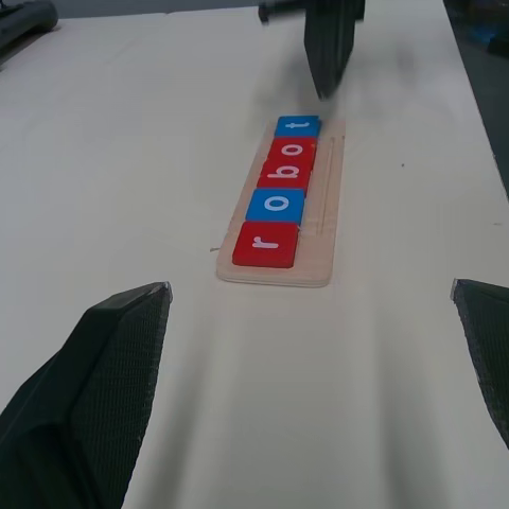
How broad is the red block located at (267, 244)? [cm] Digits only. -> 3.1
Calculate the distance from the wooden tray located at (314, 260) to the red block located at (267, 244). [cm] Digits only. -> 2.6
